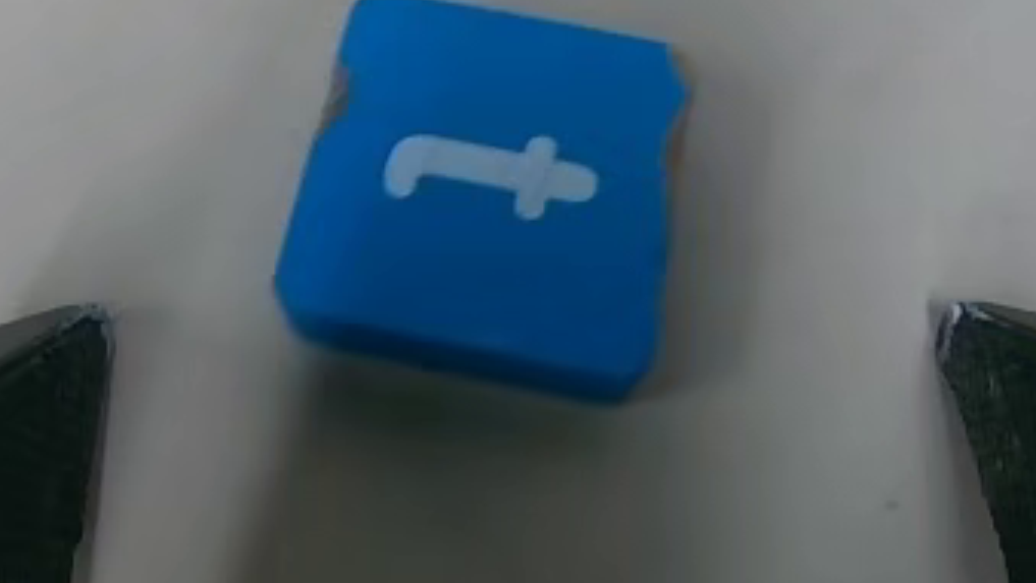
- required jaw opening for the blue block at (478,227): 29 millimetres
- the blue block at (478,227) depth value: 94 millimetres
